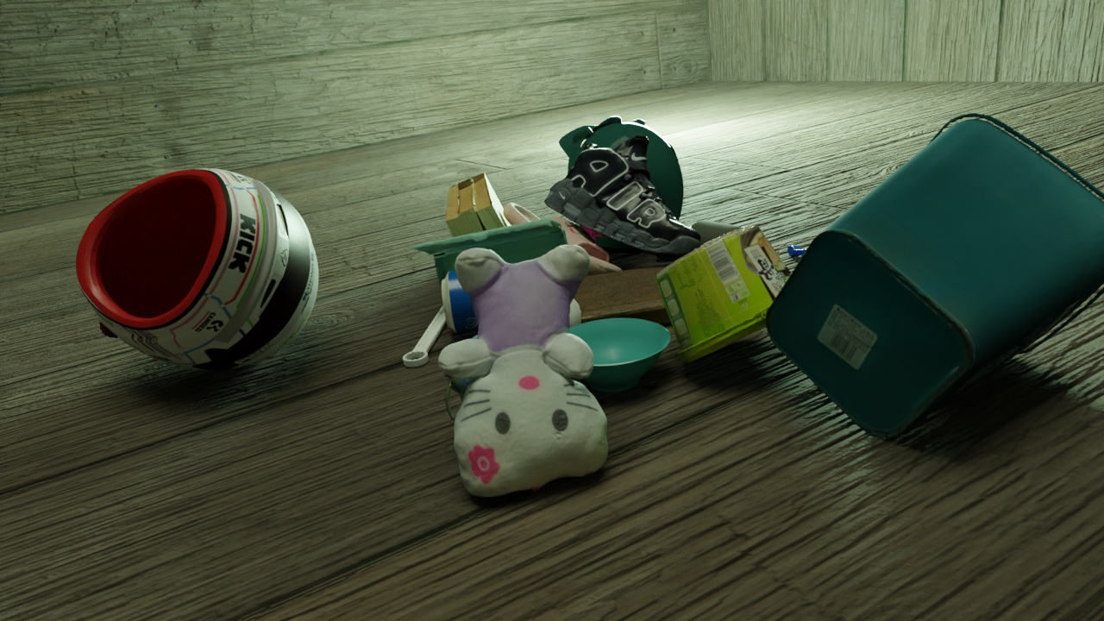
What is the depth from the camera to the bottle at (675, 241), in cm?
121.9
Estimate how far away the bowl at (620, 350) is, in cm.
81.4
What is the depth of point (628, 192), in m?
1.062
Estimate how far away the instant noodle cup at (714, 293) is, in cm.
81.0
